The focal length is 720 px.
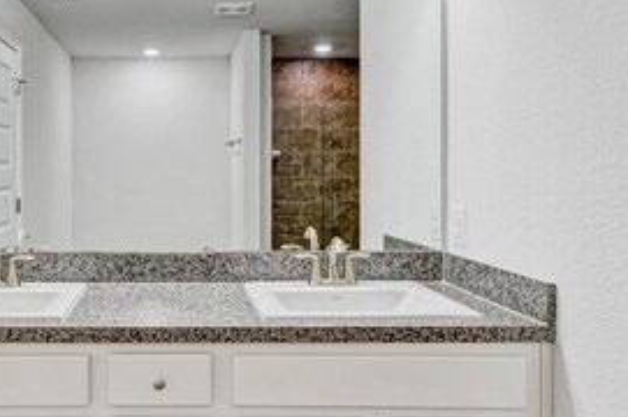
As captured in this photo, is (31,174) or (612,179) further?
(31,174)

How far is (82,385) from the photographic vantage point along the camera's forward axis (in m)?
1.59

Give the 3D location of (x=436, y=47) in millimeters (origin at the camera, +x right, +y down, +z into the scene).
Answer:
(344, -476, 2215)

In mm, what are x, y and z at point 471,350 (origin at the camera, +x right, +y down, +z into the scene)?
(336, 316, 1745)

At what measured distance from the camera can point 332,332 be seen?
1.68 metres

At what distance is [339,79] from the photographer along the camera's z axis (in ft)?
7.35

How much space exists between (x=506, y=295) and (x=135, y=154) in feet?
3.62

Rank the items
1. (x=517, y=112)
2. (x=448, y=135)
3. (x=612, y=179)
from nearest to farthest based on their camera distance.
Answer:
(x=612, y=179) < (x=517, y=112) < (x=448, y=135)

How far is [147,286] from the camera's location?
2.14m

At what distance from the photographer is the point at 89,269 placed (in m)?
2.15

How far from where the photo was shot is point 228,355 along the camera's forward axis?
5.43 feet

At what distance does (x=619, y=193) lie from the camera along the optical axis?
1.49m

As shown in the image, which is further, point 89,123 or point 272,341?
point 89,123

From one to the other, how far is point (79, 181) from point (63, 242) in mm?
193

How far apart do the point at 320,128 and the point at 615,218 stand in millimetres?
946

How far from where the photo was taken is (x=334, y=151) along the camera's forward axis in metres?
2.25

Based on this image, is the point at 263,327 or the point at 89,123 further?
the point at 89,123

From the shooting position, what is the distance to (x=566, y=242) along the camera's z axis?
5.50ft

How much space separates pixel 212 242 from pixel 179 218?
0.12m

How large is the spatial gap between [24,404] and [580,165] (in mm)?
1296

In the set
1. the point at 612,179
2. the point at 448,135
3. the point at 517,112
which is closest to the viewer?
the point at 612,179

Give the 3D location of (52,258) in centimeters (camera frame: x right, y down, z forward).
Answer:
(-80, 15, 212)

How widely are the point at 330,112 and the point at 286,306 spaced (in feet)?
2.06
